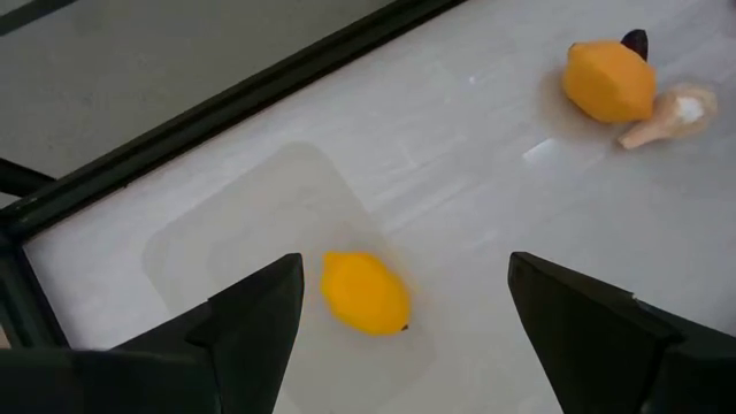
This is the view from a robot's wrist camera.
Prompt: Estimate depth: the spot at pixel 312,306. [centimeters]
Response: 27.8

Prompt: Estimate depth: the spot at pixel 696,107. [centimeters]
Response: 28.2

Prompt: Estimate depth: the spot at pixel 230,54. [centimeters]
Response: 104.7

Prompt: Estimate depth: the spot at pixel 611,62. [centimeters]
Response: 27.9

